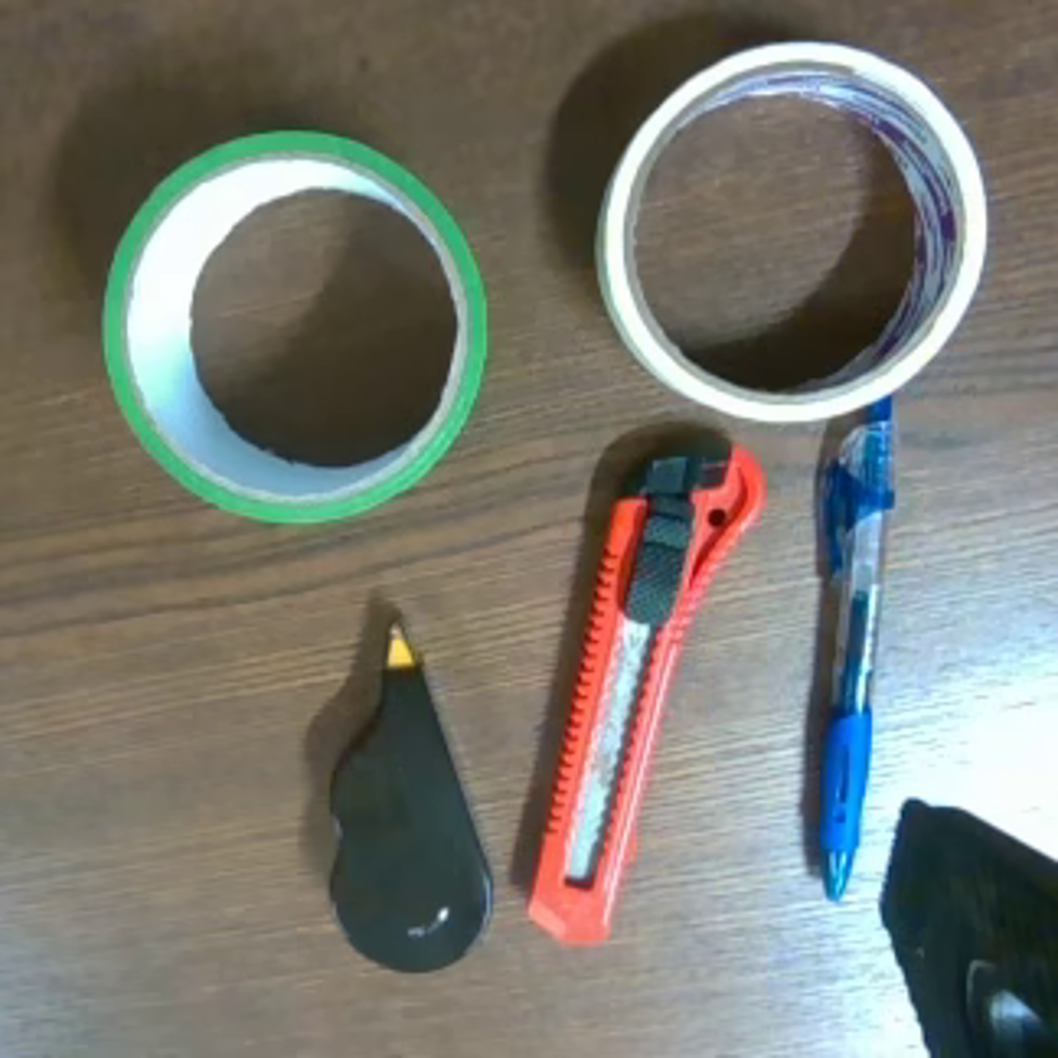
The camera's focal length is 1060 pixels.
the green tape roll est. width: 8.8 cm.
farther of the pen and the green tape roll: The pen.
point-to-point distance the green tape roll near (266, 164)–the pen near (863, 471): 17.3 cm.
